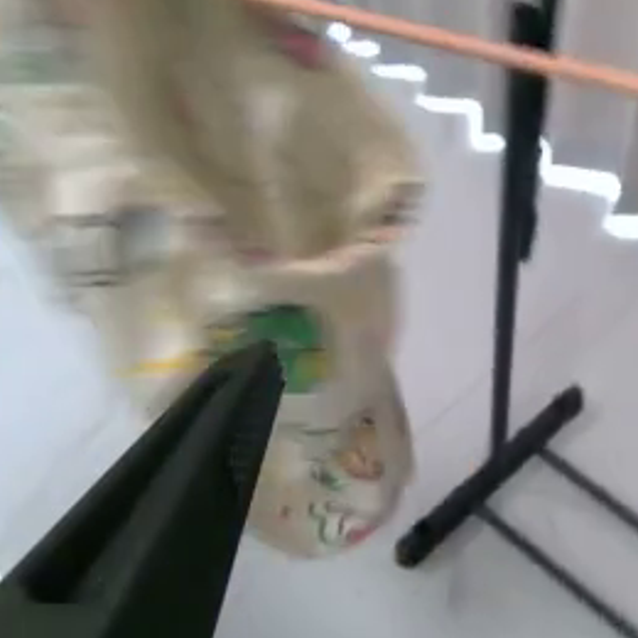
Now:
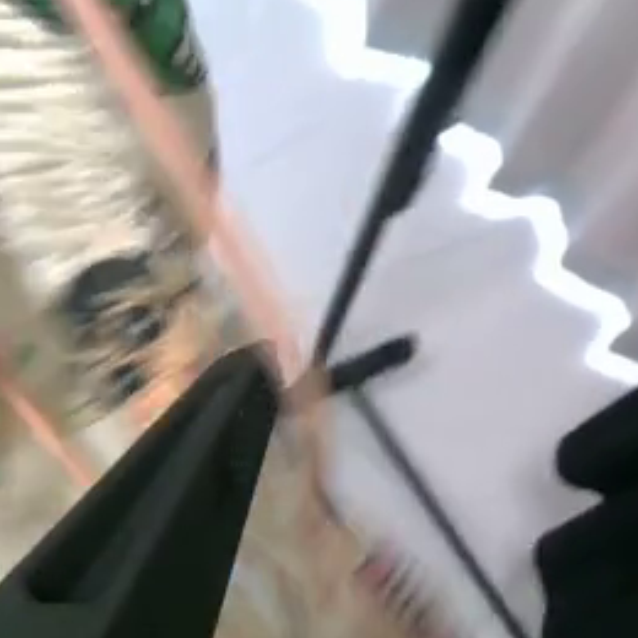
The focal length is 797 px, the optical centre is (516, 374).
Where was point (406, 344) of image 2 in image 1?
[576, 393]
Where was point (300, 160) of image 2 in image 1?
[424, 272]
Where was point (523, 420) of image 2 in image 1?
out of view
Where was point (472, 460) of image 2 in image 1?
out of view
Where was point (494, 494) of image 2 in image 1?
out of view
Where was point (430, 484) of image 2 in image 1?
out of view
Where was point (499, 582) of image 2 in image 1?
out of view
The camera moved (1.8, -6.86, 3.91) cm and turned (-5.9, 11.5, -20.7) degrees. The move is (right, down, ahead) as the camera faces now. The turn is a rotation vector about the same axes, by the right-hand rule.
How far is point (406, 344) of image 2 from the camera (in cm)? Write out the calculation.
Match in image 1: (576, 393)
Lens distortion: small
Without the rotation = (576, 393) rotated by (5.9, -11.5, 20.7) degrees = (423, 303)
Parallax in y = 303 − 344 = -41 px
Pixels from centre = 303 − 374 = -71 px
Depth = (focal length × move down − pixels from centre × move ahead) ÷ parallax = (797 × (-6.86) − (-71) × 3.91) ÷ (-41) = (-5467.42 − (-277.61)) ÷ (-41) = -5189.81 ÷ (-41) = 126.6 cm
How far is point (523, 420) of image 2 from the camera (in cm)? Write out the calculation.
Match in image 1: out of view, so can't triangulate
Depth ≈ 129.2 cm
